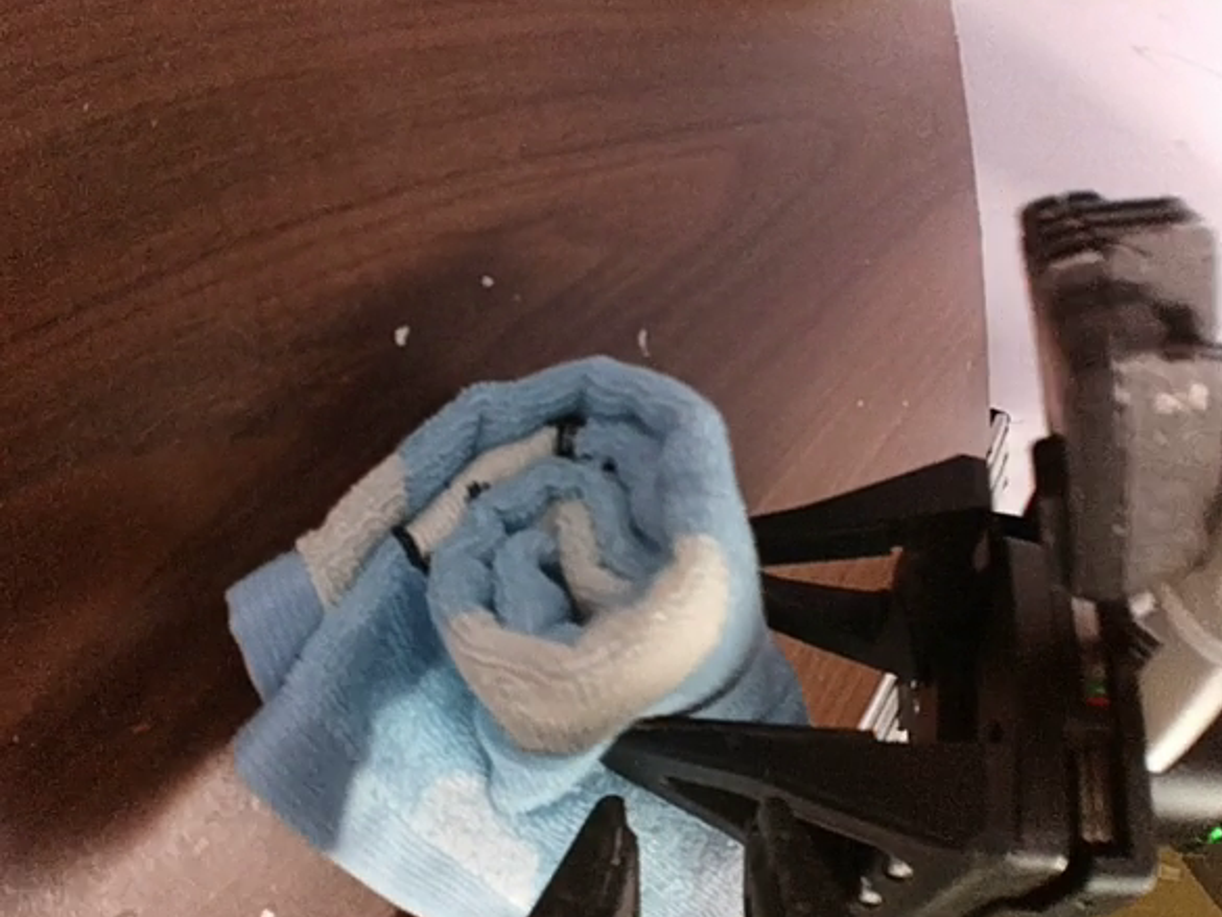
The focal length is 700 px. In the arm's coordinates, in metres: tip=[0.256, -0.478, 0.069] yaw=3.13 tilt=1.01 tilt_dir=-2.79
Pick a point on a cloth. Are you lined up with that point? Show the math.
Cloth: pixel (535, 583)
Spot straight below the gripper: (439, 711)
Error right in the picture ~ -0.003 m
Error up in the picture ~ 0.034 m
Picture right, in the arm's axes = (cos(yaw), sin(yaw)) = (cos(3.13), sin(3.13)) = (-1.000, 0.012)
Picture up, in the arm's axes = (-sin(yaw), cos(yaw)) = (-0.012, -1.000)
Move = error right * picture right + error up * picture up = -0.003 * (-1.000, 0.012) + 0.034 * (-0.012, -1.000) = (0.003, -0.034) m
Target = tip + move = (0.256, -0.478) + (0.003, -0.034) = (0.259, -0.512) m
Length of the move = sqrt(0.003**2 + (-0.034)**2) = 0.034 m
Lined up (within 0.02 m)? 0.034 >= 0.02, so no
